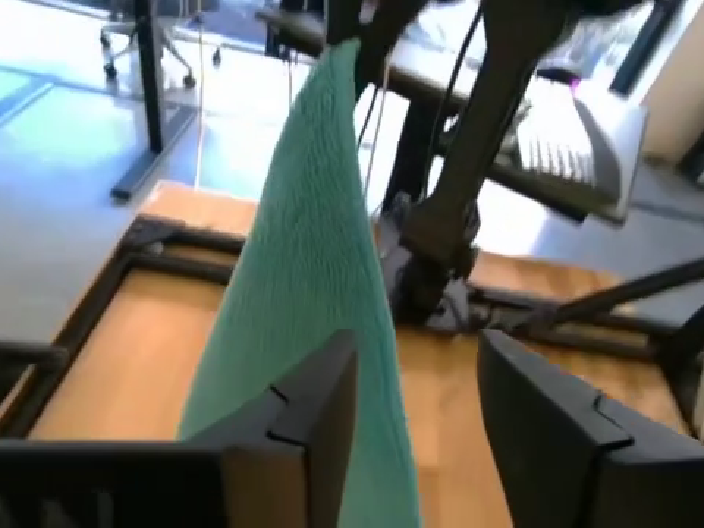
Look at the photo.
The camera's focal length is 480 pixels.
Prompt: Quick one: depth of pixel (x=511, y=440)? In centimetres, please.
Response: 8.2 centimetres

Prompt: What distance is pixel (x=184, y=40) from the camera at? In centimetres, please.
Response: 284.7 centimetres

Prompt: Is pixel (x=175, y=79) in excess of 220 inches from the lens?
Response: No

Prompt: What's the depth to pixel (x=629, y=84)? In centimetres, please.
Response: 288.4 centimetres

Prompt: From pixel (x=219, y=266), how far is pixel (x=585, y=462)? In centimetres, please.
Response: 58.0 centimetres

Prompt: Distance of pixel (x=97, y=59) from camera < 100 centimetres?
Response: No

